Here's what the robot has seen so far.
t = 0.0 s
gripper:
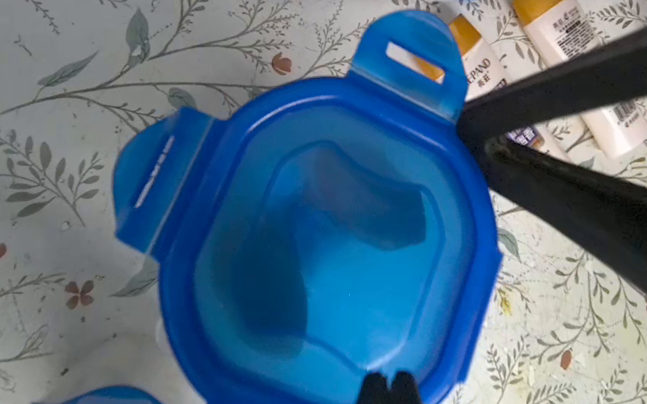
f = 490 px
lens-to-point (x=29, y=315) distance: 0.246 metres
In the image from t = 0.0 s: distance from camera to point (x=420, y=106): 0.121 metres
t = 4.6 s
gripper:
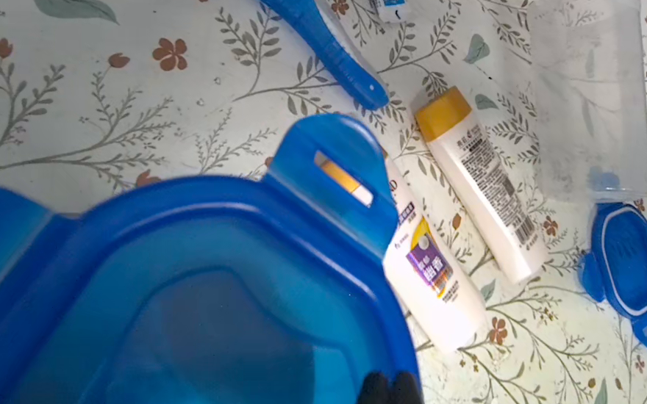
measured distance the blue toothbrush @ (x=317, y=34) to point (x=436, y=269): 0.135 metres
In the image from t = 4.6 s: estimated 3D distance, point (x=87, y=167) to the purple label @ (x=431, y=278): 0.168 metres
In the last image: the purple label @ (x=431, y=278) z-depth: 0.262 metres
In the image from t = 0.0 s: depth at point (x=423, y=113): 0.121 metres
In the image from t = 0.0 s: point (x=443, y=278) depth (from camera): 0.124 metres
